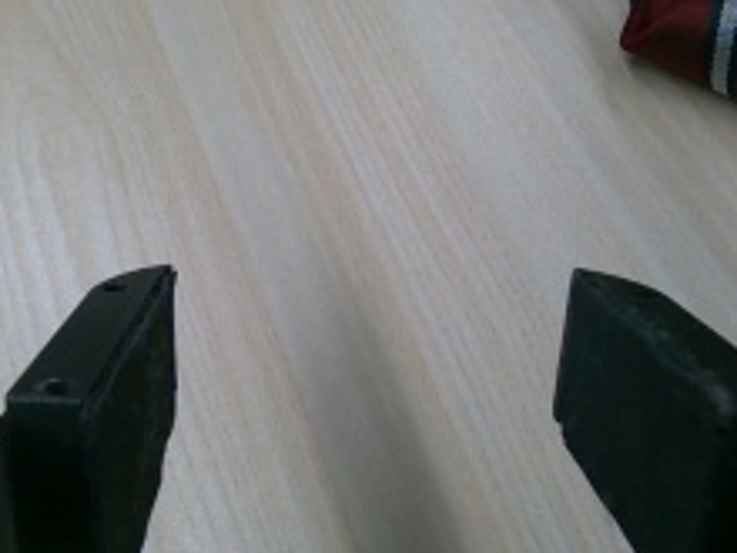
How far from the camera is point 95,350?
0.248ft

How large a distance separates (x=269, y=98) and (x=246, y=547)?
0.106m

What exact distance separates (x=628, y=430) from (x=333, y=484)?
0.081 metres

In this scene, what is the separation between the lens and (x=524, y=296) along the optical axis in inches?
6.58

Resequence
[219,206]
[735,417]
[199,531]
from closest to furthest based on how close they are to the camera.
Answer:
[735,417] → [199,531] → [219,206]

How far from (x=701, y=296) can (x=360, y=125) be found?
0.284ft

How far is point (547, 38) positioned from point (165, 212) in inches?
4.11

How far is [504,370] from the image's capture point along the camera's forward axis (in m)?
0.162

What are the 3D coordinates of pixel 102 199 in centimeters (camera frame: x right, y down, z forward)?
(-6.6, -1.9, 17.4)

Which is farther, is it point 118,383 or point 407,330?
point 407,330

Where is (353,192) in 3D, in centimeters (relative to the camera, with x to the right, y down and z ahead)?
(-0.4, -2.0, 17.4)

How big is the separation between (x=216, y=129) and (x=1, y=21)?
0.234 ft

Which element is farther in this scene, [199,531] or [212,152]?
[212,152]

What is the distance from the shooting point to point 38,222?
0.172 m

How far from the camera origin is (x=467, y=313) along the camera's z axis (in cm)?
16.6

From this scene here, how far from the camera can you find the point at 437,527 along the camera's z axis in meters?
0.153

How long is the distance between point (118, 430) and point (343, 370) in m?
0.090

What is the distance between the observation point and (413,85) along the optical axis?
18.2 centimetres

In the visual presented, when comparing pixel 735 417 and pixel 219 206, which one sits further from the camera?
pixel 219 206

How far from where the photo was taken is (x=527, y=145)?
178 mm

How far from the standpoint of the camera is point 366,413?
0.159m

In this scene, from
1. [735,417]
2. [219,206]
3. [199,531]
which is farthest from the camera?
[219,206]

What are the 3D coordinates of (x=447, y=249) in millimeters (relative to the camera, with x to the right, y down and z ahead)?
(18, -6, 170)
